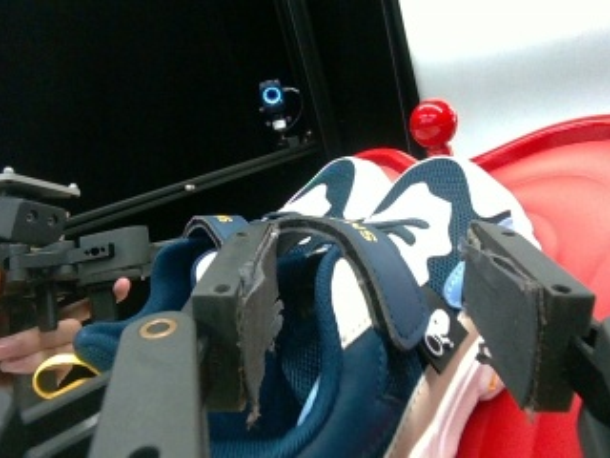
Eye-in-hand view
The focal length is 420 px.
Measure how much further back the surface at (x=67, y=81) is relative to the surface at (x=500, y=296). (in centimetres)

99.8cm

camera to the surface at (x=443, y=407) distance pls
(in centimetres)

14.1cm

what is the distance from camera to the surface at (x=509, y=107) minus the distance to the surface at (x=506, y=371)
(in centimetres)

135.7cm

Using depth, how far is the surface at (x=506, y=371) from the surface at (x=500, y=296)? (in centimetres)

1.5cm

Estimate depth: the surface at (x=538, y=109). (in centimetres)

137.0cm

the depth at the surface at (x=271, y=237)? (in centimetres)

9.9cm

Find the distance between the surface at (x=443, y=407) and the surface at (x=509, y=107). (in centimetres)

154.7cm

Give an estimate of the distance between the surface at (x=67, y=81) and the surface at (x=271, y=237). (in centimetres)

119.5cm

